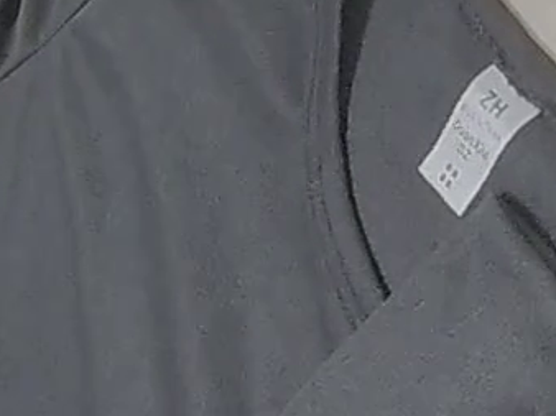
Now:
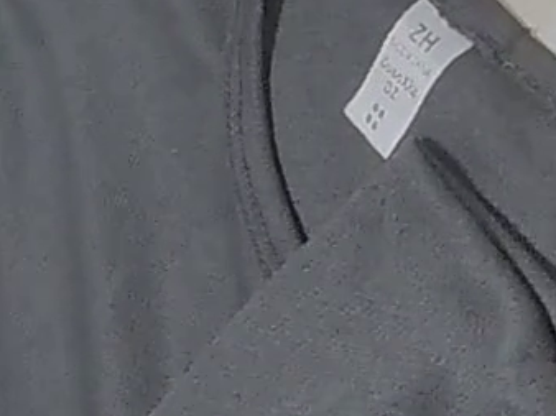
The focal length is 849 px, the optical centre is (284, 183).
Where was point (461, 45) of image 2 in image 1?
[529, 111]
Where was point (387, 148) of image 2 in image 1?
[461, 205]
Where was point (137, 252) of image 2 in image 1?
[222, 295]
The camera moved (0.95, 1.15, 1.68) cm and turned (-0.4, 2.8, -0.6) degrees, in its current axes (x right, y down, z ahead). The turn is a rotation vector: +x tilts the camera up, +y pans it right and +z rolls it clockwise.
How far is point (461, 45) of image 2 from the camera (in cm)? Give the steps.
In image 1: (529, 111)
Lens distortion: too large to triangulate
Depth ≈ 17.2 cm
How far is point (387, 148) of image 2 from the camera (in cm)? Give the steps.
In image 1: (461, 205)
Lens distortion: small
Without the rotation = (461, 205) rotated by (0.4, -2.8, 0.6) degrees = (418, 201)
Parallax in y = 201 − 148 = 53 px
Pixels from centre = 201 − 183 = 18 px
Depth = (focal length × move down − pixels from centre × move ahead) / parallax = (849 × 1.15 − 18 × 1.68) / 53 = (976.35 − 30.24) / 53 = 946.11 / 53 = 17.9 cm
